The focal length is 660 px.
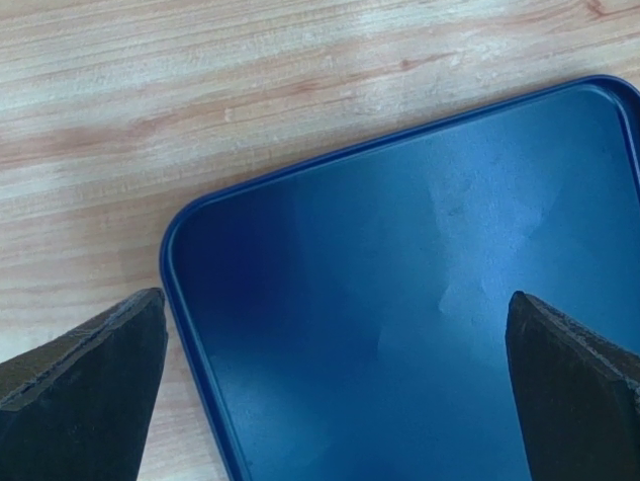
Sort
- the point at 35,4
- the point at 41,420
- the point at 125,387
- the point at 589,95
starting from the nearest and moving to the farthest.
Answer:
1. the point at 41,420
2. the point at 125,387
3. the point at 35,4
4. the point at 589,95

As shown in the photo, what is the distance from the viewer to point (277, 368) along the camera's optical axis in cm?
24.1

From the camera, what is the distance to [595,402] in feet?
0.321

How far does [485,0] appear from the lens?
9.22 inches

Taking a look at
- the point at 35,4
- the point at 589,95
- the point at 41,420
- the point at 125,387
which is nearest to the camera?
the point at 41,420

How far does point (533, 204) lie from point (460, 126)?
0.042 m

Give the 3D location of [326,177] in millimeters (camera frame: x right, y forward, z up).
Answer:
(2, 233, 22)

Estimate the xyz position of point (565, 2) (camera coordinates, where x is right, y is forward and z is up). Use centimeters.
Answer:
(9.1, 23.9, 8.8)

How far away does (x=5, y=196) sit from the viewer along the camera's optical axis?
219 mm

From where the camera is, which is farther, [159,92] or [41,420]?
[159,92]

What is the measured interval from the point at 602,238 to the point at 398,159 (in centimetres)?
8.8

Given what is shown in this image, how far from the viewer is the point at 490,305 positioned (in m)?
0.250

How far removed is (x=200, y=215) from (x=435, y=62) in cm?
10.0

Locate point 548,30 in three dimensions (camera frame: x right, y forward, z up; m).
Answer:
(0.085, 0.239, 0.078)

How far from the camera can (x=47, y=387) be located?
0.092 metres

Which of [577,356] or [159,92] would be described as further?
[159,92]

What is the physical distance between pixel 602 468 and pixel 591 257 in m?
0.173

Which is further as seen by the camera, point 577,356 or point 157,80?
point 157,80

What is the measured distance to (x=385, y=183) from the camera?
237 millimetres

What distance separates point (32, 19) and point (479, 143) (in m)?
0.158

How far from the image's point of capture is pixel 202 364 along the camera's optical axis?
23.5cm

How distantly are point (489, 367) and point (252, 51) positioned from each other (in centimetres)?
14.8

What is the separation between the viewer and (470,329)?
25.0cm
